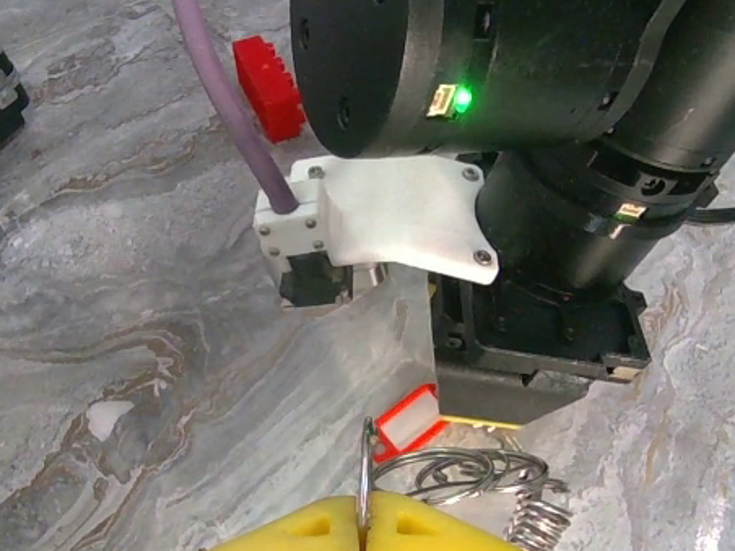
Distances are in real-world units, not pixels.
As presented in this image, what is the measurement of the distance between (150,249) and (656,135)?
0.268 m

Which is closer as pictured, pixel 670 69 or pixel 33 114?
pixel 670 69

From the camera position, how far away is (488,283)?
0.658 feet

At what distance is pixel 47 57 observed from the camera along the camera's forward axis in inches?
17.27

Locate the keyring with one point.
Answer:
(365,468)

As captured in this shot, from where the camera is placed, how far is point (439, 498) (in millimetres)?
274

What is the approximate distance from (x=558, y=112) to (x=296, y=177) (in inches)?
4.43

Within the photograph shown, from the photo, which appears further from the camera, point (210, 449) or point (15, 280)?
point (15, 280)

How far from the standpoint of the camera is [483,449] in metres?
0.286

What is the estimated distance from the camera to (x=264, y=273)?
33.9 cm

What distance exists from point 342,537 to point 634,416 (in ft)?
0.838

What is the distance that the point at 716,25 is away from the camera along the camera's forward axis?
0.452 ft

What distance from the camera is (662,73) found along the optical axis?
0.149 metres

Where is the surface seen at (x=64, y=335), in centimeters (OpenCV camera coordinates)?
(-15.3, 3.0, 31.6)

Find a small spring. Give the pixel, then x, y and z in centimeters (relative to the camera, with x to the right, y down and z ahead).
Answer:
[534, 517], at (7.1, 10.3, 26.9)

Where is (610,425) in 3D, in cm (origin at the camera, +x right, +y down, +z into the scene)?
(11.1, 6.9, 29.3)

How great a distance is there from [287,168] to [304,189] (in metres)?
0.174

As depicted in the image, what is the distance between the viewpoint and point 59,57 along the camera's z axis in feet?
1.440

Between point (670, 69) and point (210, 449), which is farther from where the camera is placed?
point (210, 449)
